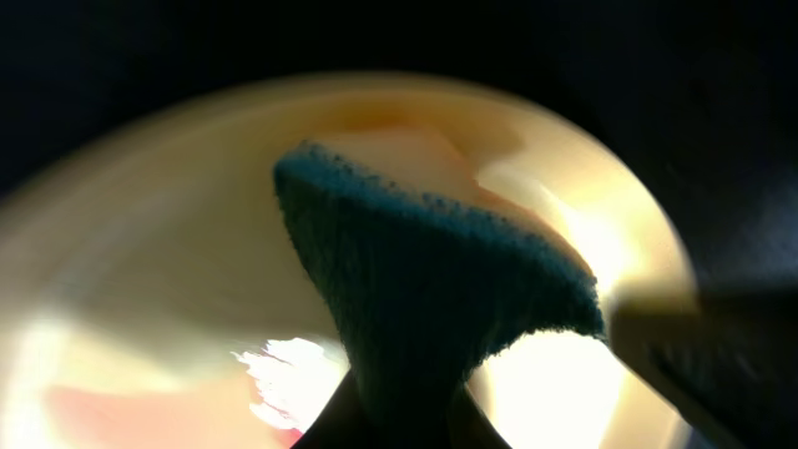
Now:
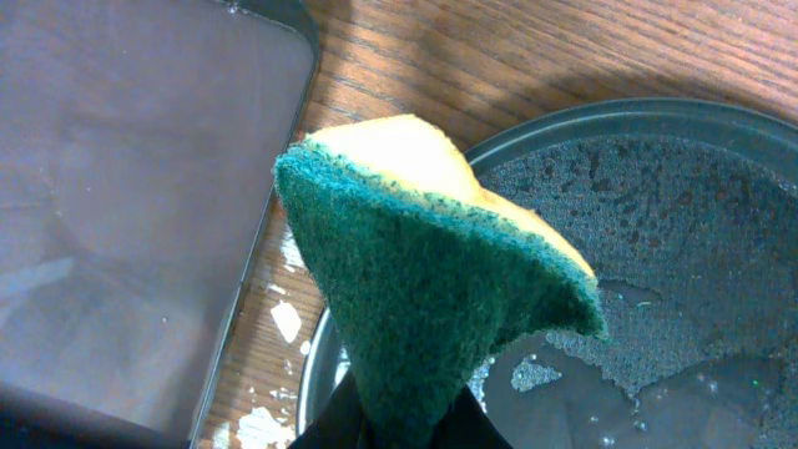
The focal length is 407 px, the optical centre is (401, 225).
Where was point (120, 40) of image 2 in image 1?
out of view
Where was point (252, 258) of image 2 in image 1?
out of view
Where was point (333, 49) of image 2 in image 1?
out of view
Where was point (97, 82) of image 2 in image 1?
out of view
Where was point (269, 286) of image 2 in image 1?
out of view
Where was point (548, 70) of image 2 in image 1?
out of view
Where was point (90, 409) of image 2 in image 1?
out of view
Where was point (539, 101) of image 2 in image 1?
out of view
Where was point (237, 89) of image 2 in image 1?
out of view
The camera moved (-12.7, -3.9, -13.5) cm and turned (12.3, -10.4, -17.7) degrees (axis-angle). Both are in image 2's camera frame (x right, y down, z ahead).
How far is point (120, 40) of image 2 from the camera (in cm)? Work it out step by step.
Match in image 1: out of view, so can't triangulate
Depth by eye ≈ 20.0 cm
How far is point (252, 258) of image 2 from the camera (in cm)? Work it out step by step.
Match in image 1: out of view, so can't triangulate
Depth by eye ≈ 22.0 cm
